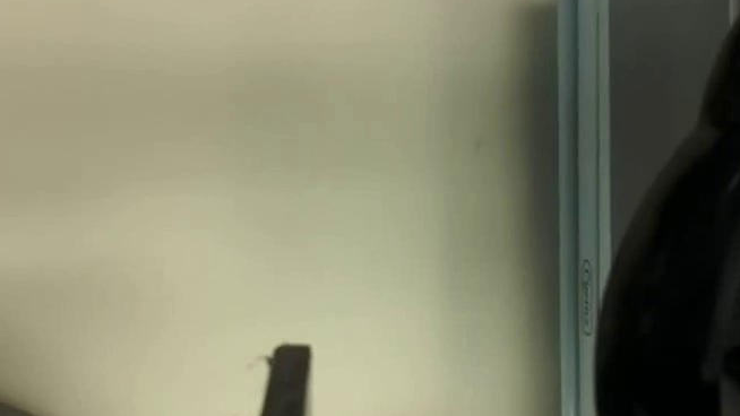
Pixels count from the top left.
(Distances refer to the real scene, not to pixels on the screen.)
The direct distance between point (424, 50) and point (476, 323) works out to 107 mm.
The Euclidean distance from point (601, 101) to point (310, 283) measures 119 mm.
The camera is separated from point (335, 130) by 303 mm.
